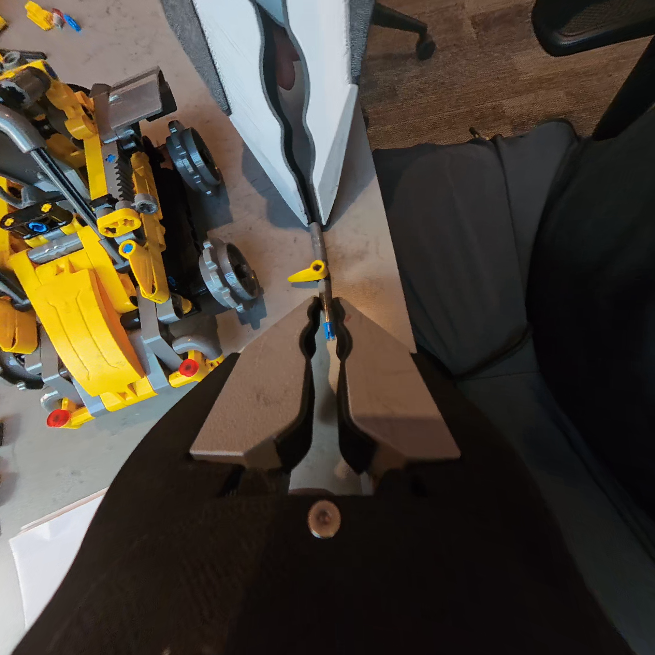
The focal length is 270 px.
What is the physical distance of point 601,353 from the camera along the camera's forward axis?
0.588ft

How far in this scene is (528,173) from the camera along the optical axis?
24.8 centimetres

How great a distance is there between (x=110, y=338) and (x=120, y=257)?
35 mm

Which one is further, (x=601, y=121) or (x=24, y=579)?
(x=601, y=121)

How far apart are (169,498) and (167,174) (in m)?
0.175

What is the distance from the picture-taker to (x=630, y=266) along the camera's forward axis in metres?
0.162

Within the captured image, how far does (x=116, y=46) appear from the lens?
0.226 meters

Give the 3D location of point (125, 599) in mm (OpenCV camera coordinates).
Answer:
(-30, 41, 41)

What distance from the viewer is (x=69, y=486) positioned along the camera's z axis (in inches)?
5.80

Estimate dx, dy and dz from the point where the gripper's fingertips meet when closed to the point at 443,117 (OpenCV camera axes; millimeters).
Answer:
(409, -724, 816)

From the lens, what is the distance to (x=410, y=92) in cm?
100.6

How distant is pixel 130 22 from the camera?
231 mm

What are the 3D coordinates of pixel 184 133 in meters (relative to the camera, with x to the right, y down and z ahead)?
(-0.077, -0.104, 0.148)

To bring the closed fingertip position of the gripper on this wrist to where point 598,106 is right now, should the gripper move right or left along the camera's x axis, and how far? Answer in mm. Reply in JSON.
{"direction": "right", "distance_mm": 903}

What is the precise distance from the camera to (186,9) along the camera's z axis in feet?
0.376

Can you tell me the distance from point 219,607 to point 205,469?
26 millimetres

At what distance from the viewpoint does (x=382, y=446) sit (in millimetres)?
66

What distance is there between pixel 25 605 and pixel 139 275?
0.174m

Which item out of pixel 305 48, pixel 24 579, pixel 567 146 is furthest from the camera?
pixel 567 146

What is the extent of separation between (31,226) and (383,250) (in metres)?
0.160

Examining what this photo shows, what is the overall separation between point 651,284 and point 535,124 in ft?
3.764

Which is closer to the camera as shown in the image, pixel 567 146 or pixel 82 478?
pixel 82 478

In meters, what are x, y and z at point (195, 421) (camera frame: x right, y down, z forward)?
(-0.034, 0.025, 0.072)

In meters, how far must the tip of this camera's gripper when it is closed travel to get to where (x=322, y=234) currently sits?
0.043

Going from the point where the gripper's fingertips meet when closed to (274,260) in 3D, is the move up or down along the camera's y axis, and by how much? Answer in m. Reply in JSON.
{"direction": "up", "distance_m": 0.026}

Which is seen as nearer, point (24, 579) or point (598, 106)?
point (24, 579)

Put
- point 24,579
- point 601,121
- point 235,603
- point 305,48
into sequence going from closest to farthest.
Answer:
point 235,603 < point 305,48 < point 24,579 < point 601,121
